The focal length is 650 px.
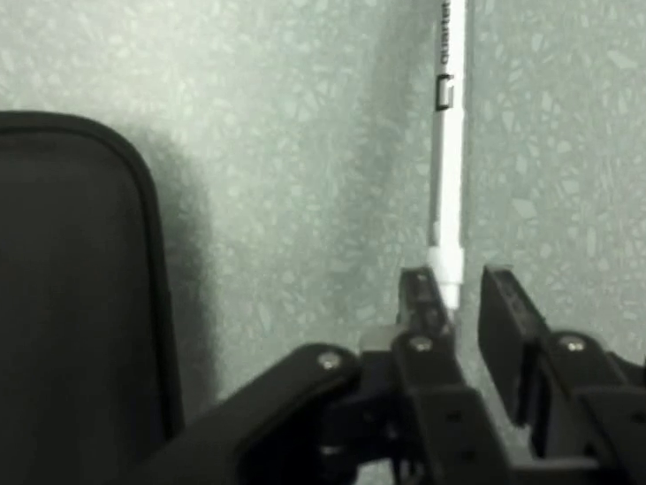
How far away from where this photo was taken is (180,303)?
0.720ft

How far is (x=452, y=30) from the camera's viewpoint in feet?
0.635

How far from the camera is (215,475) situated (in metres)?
0.092

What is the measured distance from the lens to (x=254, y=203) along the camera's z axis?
0.214 metres

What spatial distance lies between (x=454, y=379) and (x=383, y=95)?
0.119m

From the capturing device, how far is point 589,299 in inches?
8.52

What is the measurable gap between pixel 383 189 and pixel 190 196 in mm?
64

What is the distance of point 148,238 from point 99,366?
36mm

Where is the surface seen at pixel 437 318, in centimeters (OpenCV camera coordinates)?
(2.5, 1.6, 14.1)

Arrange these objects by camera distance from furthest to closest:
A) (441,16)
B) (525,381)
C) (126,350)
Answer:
(441,16) → (126,350) → (525,381)

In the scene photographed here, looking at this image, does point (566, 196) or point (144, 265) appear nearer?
point (144, 265)

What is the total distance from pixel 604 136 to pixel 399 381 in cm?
13.6

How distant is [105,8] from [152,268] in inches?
3.50

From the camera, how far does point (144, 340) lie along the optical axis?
0.570 feet

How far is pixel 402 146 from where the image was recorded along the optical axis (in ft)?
0.693

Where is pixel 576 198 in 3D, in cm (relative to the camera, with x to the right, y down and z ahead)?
(8.4, -1.4, 21.2)

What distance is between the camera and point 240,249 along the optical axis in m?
0.216

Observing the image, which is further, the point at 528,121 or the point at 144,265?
the point at 528,121

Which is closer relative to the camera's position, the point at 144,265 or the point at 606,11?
the point at 144,265

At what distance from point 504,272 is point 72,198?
0.363 ft

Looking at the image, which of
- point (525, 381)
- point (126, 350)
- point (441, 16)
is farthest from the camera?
point (441, 16)

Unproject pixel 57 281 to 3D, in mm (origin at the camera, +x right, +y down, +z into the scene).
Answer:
(-66, 10, 163)

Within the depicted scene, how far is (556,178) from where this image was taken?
0.695 feet
